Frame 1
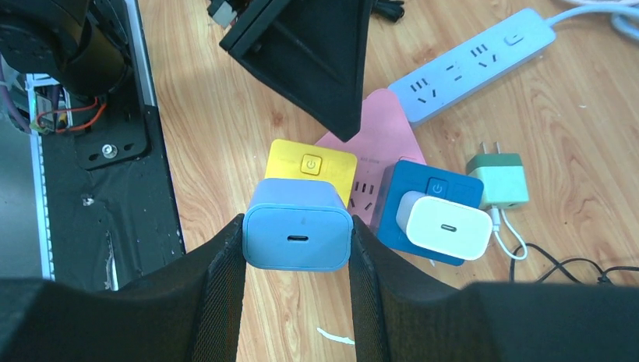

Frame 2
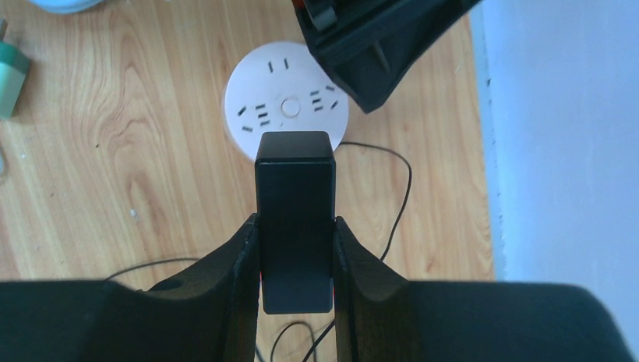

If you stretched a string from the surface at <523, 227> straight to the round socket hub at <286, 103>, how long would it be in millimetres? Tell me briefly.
320 millimeters
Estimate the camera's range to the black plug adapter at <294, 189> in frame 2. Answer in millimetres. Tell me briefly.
About 121 millimeters.
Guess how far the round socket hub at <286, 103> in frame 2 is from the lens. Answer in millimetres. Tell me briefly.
Maybe 260 millimeters.
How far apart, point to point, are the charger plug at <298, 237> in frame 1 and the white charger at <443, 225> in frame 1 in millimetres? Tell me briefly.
Straight line: 90 millimeters.
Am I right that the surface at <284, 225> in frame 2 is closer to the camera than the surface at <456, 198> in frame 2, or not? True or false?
True
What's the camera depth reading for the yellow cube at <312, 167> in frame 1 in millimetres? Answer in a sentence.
Its depth is about 221 millimeters.
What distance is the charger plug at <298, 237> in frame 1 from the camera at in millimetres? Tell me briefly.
Roughly 128 millimeters.
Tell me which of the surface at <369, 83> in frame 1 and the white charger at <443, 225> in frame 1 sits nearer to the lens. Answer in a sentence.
Pretty sure it's the white charger at <443, 225> in frame 1.
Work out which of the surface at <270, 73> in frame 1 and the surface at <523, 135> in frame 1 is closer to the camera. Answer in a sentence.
Pretty sure it's the surface at <270, 73> in frame 1.
